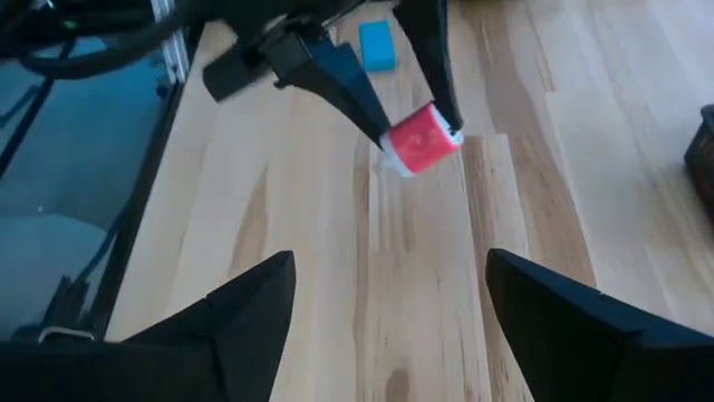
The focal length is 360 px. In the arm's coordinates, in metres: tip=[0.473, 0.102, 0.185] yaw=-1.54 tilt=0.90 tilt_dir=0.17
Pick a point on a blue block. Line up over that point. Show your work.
Blue block: at (377, 45)
Going straight down, the gripper lands at: (425, 354)
Error right in the picture ~ -0.025 m
Error up in the picture ~ 0.321 m
Picture right, in the arm's axes = (cos(yaw), sin(yaw)) = (cos(-1.54), sin(-1.54)) = (0.031, -1.000)
Picture up, in the arm's axes = (-sin(yaw), cos(yaw)) = (1.000, 0.031)
Move = error right * picture right + error up * picture up = -0.025 * (0.031, -1.000) + 0.321 * (1.000, 0.031) = (0.320, 0.035) m
Target = tip + move = (0.473, 0.102) + (0.320, 0.035) = (0.793, 0.137) m
Length of the move = sqrt(0.320**2 + 0.035**2) = 0.322 m
Lined up already (within 0.02 m)? 0.322 >= 0.02, so no
